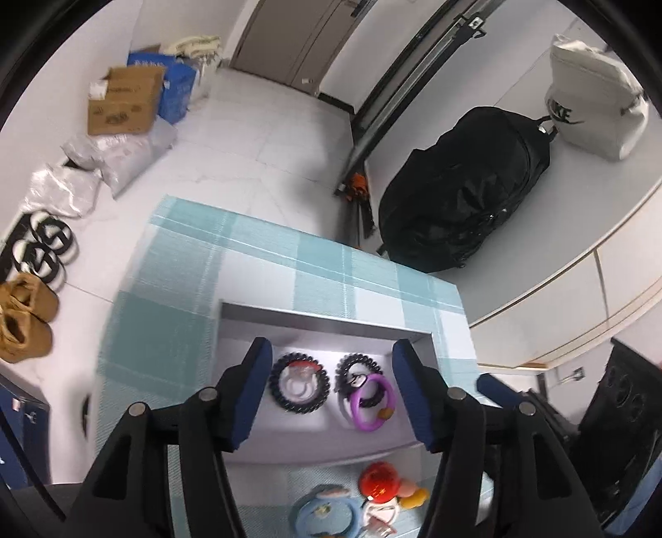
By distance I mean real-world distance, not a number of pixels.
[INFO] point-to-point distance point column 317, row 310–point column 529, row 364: 150.1 cm
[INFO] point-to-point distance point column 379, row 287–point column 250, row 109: 148.9 cm
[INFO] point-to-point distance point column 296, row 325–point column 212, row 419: 11.3 cm
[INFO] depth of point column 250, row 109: 121.9 cm
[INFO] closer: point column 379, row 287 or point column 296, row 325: point column 296, row 325
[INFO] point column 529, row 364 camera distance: 108.5 cm
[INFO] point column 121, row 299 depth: 15.2 cm
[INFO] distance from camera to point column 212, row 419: 6.4 cm
